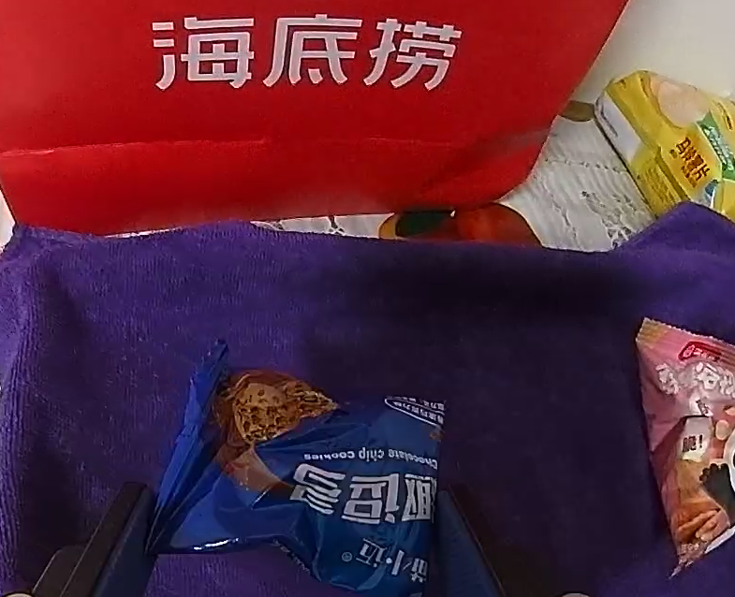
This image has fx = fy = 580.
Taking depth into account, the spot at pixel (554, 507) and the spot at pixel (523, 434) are 2.9 cm apart.
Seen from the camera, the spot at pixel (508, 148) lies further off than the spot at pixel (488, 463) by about 4.2 cm.
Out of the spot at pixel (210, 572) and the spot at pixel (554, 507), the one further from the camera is the spot at pixel (554, 507).
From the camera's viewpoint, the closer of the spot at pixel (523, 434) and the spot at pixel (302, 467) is the spot at pixel (302, 467).
